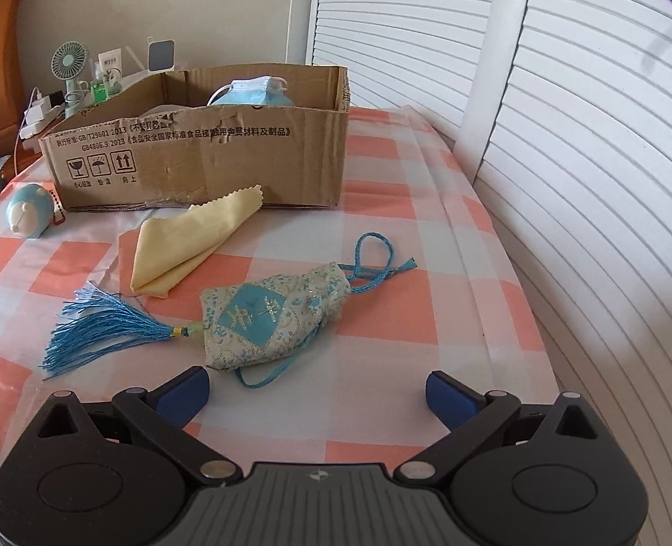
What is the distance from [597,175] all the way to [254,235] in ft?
0.977

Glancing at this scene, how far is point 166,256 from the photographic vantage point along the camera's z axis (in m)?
0.187

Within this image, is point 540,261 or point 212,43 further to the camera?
point 212,43

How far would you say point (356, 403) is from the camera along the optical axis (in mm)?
145

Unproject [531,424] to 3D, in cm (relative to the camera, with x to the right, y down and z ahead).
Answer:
(5.5, 4.1, 7.6)

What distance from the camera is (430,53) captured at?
0.438 metres

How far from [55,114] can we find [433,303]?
988 millimetres

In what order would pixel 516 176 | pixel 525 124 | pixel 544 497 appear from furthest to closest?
pixel 516 176 > pixel 525 124 > pixel 544 497

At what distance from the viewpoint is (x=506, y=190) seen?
34.0 centimetres

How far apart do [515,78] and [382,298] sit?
294mm

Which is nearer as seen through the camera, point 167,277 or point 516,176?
point 167,277

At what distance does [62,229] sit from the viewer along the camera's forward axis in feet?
0.708

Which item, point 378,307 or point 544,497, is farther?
point 378,307

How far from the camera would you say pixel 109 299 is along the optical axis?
16.7 cm

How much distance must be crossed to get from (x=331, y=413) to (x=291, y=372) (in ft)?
0.093

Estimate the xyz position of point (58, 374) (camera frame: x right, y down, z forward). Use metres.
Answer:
(-0.149, 0.052, 0.130)

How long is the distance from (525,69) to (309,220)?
0.282 metres

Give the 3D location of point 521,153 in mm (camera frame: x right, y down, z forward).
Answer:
(199, -130, 306)

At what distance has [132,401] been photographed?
75mm

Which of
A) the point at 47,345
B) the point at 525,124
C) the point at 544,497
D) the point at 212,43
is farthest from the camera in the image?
the point at 212,43

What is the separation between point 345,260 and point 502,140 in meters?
0.256

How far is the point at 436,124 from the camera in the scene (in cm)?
47.5

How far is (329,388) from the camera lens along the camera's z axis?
15.0 cm
